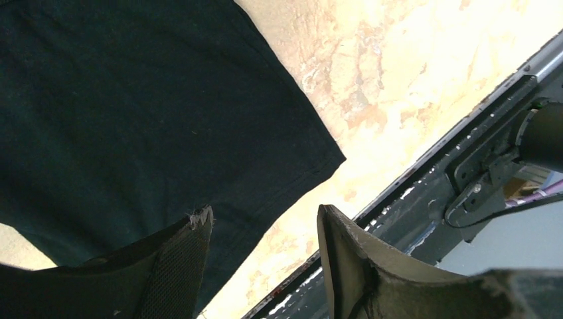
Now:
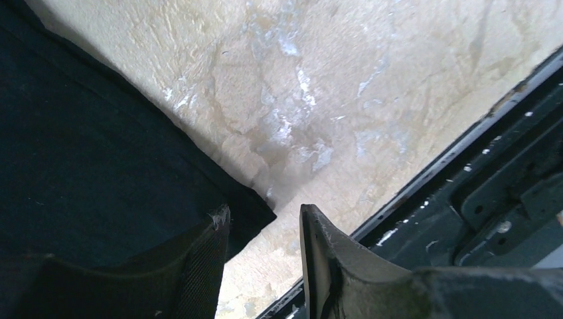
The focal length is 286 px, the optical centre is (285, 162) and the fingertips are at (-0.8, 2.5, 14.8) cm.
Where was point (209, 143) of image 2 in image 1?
[318, 105]
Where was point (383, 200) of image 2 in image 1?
[408, 165]
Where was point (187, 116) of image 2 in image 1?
[310, 84]
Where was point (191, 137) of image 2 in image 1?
[309, 99]
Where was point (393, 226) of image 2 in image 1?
[411, 185]
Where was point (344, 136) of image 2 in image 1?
[395, 114]
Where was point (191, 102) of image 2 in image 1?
[315, 74]
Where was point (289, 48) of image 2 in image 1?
[376, 50]
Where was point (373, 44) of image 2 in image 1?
[421, 56]
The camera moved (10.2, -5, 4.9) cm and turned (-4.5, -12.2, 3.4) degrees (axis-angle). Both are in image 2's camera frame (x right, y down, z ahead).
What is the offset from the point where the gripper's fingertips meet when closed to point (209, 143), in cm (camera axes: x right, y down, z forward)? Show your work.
Match in image 1: (318, 105)
Lens distortion: small
Without the rotation = (318, 105) rotated by (4.5, 12.2, -3.4) degrees = (379, 74)
Disparity in x = 379 − 209 = 170 px
Pixels from centre = 379 − 285 = 94 px
Depth = (focal length × move right − pixels from centre × move ahead) ÷ disparity = (286 × 10.2 − 94 × 4.9) ÷ 170 = (2917.2 − 460.6) ÷ 170 = 2456.6 ÷ 170 = 14.5 cm
Right of the camera = (x − centre x) × depth ÷ focal length = (209 − 285) × 14.5 ÷ 286 = -3.9 cm
Down from the camera = (y − centre y) × depth ÷ focal length = (143 − 162) × 14.5 ÷ 286 = -1.0 cm
From the fingertips = (right, down, depth) − fingertips = (-3.9, -1.0, 14.5) − (-0.8, 2.5, 14.8) = (-3.1, -3.5, -0.3) cm
Between the fingers? no
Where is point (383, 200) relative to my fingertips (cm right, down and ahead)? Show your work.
Match in image 1: (408, 165)
Lens distortion: small
Without the rotation = (408, 165) rotated by (4.5, 12.2, -3.4) degrees = (489, 131)
Disparity in x = 489 − 383 = 106 px
Pixels from centre = 489 − 285 = 204 px
Depth = (focal length × move right − pixels from centre × move ahead) ÷ disparity = (286 × 10.2 − 204 × 4.9) ÷ 106 = (2917.2 − 999.6) ÷ 106 = 1917.6 ÷ 106 = 18.1 cm
Right of the camera = (x − centre x) × depth ÷ focal length = (383 − 285) × 18.1 ÷ 286 = 6.2 cm
Down from the camera = (y − centre y) × depth ÷ focal length = (200 − 162) × 18.1 ÷ 286 = 2.4 cm
From the fingertips = (right, down, depth) − fingertips = (6.2, 2.4, 18.1) − (-0.8, 2.5, 14.8) = (7.0, -0.1, 3.3) cm
Between the fingers? no
